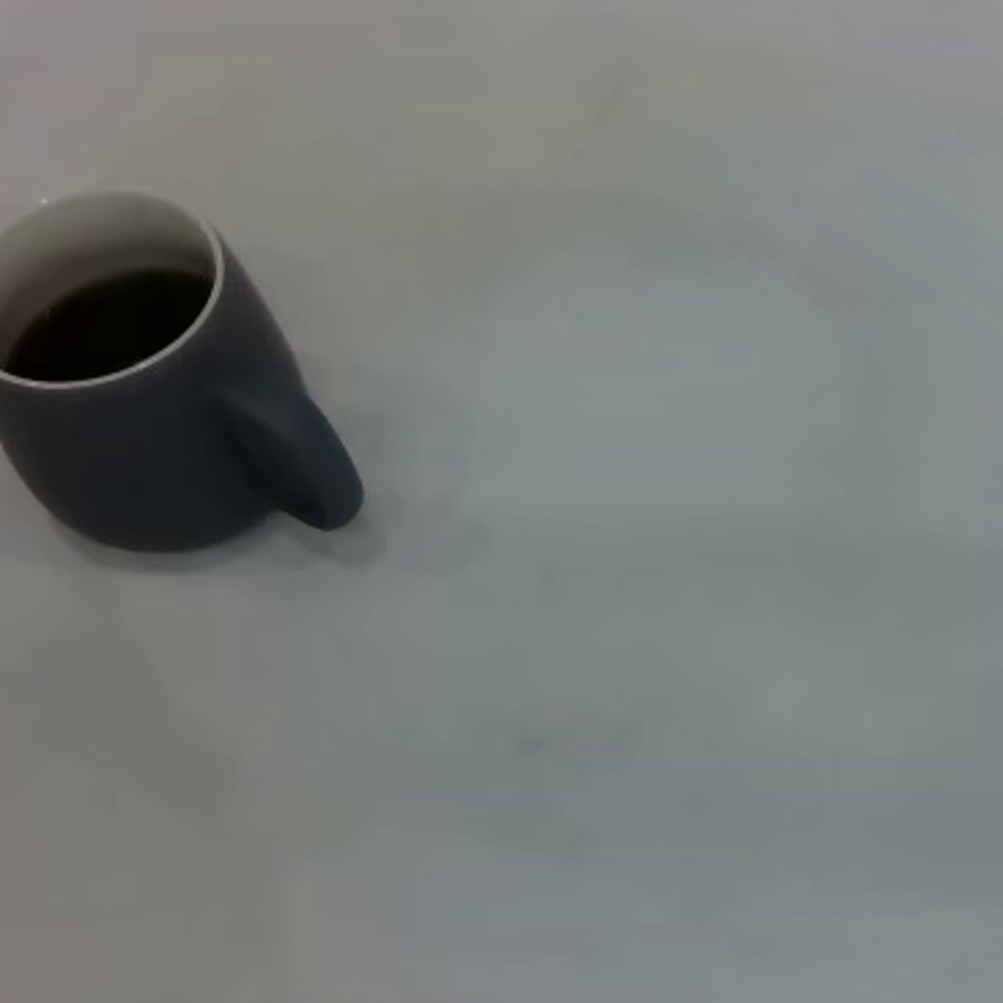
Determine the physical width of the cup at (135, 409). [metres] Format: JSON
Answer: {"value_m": 0.095}
